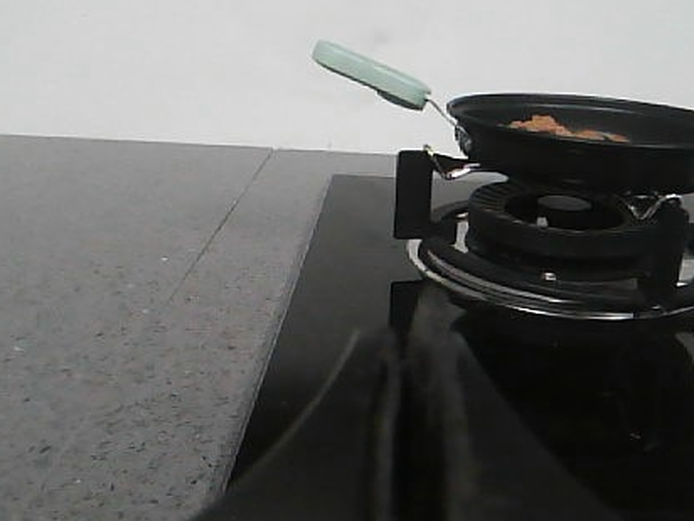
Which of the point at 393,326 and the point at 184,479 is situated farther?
the point at 393,326

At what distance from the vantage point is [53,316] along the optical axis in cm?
40.7

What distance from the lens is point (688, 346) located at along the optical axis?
1.235 ft

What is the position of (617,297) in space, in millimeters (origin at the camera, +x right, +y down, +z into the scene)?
(131, 18, 393)

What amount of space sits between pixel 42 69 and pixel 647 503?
0.644 m

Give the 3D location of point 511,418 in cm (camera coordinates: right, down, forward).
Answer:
(1.9, 1.8, 9.6)

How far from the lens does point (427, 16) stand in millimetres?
702

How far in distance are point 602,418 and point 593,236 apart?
129mm

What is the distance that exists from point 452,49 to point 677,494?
51.1 cm

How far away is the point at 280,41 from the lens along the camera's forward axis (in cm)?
71.9

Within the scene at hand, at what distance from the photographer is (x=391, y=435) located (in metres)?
0.103

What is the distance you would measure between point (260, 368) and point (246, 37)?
1.430 ft

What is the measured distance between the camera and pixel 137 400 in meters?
0.335

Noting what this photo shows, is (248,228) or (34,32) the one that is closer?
(248,228)

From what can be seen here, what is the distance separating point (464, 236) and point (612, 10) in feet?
1.118

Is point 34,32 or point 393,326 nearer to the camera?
point 393,326

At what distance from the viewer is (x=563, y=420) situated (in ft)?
1.037

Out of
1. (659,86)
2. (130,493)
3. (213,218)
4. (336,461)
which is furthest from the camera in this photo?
(659,86)

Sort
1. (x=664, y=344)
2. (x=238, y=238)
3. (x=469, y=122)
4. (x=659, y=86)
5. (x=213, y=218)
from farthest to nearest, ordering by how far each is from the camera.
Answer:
(x=659, y=86)
(x=213, y=218)
(x=238, y=238)
(x=469, y=122)
(x=664, y=344)

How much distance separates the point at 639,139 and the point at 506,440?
1.493 ft

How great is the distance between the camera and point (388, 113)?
738 mm

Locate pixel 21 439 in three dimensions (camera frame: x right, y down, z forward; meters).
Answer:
(-0.114, 0.062, 0.310)

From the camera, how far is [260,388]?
0.338 meters
